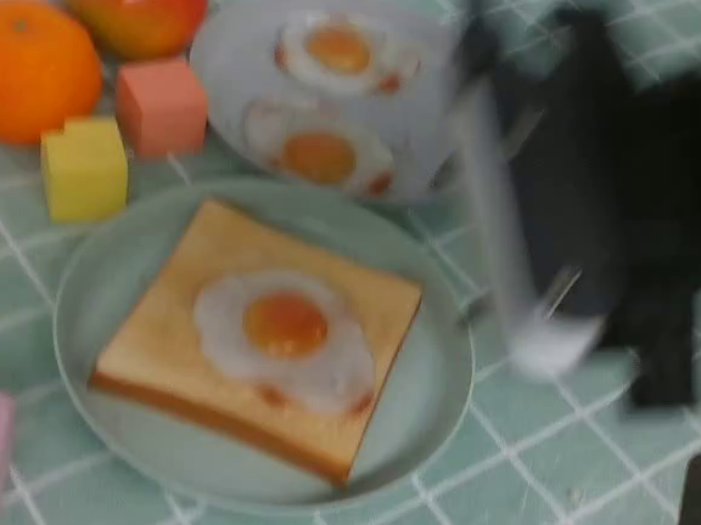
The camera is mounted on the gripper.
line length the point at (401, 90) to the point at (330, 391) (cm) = 26.7
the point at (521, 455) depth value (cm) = 50.4
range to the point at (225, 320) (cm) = 46.3
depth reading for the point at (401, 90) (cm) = 66.6
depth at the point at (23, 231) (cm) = 52.3
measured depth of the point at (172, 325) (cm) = 45.6
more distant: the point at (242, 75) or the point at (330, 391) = point at (242, 75)
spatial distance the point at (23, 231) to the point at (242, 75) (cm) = 18.1
